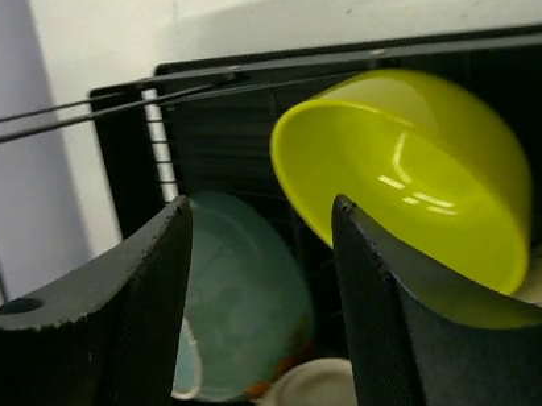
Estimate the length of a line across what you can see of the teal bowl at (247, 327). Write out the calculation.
True size: about 11.6 cm
Opposite edges: (239, 399), (256, 212)
Size in the image = sqrt((256 - 239)^2 + (399 - 212)^2) = 188 px
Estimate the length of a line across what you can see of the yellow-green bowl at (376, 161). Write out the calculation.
True size: about 10.2 cm
Opposite edges: (273, 130), (529, 201)
Size in the image = sqrt((529 - 273)^2 + (201 - 130)^2) = 266 px
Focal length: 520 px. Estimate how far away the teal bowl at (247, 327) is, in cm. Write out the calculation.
Distance from the camera = focal length * true size / size in the image = 520 * 11.6 / 188 = 32.1 cm
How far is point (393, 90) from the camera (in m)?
0.19
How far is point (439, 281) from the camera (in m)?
0.09
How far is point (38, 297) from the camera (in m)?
0.08
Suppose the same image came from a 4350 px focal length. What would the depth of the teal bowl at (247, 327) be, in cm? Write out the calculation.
Distance from the camera = focal length * true size / size in the image = 4350 * 11.6 / 188 = 268.4 cm
